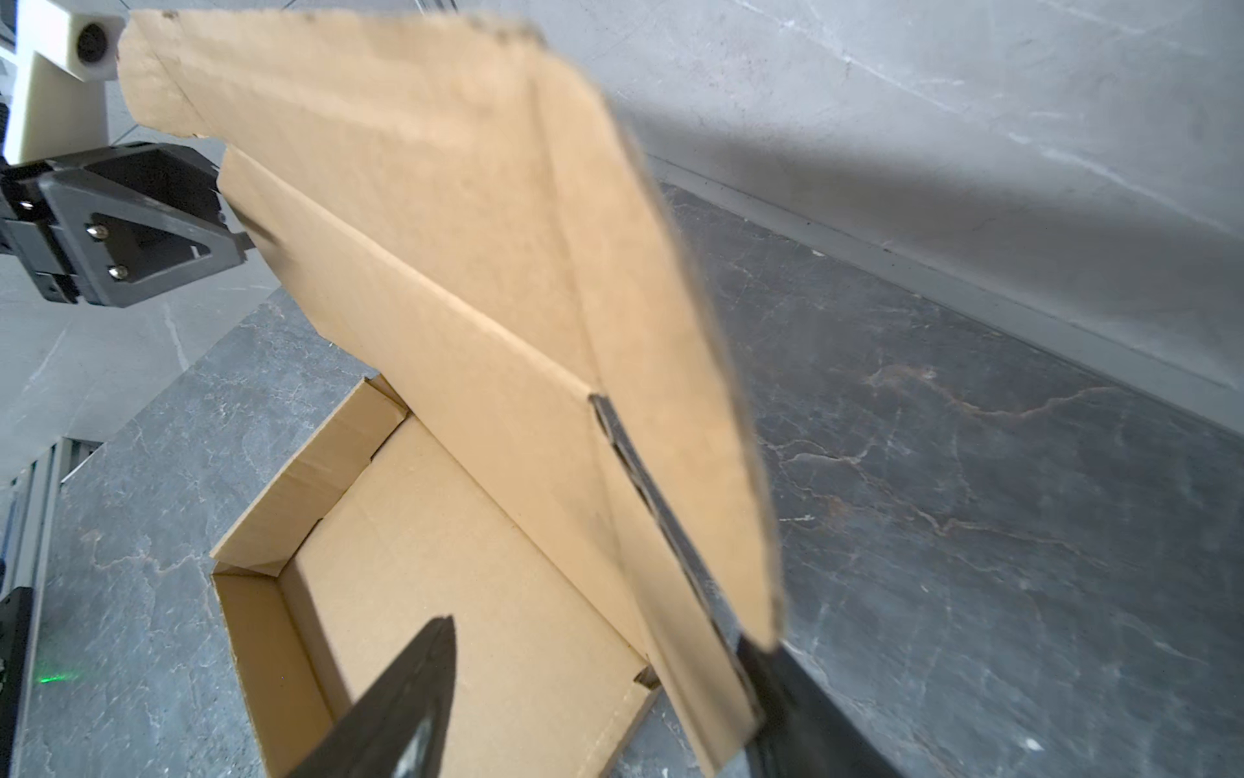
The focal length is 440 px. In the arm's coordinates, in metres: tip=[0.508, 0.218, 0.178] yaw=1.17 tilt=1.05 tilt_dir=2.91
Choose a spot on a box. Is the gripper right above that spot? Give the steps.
Box: pixel (438, 190)
Spot straight below the gripper: (682, 665)
Gap right in the picture ~ 0.000 m
Gap up in the picture ~ 0.050 m
Picture right, in the arm's axes = (cos(yaw), sin(yaw)) = (cos(1.17), sin(1.17)) = (0.390, 0.921)
Picture up, in the arm's axes = (-sin(yaw), cos(yaw)) = (-0.921, 0.390)
Move = gap right * picture right + gap up * picture up = 0.000 * (0.390, 0.921) + 0.050 * (-0.921, 0.390) = (-0.046, 0.020) m
Goal = tip + move = (0.508, 0.218) + (-0.046, 0.020) = (0.462, 0.238) m
Length of the move = sqrt((-0.046)**2 + 0.020**2) = 0.050 m
Lined up (within 0.02 m)? 0.050 >= 0.02, so no
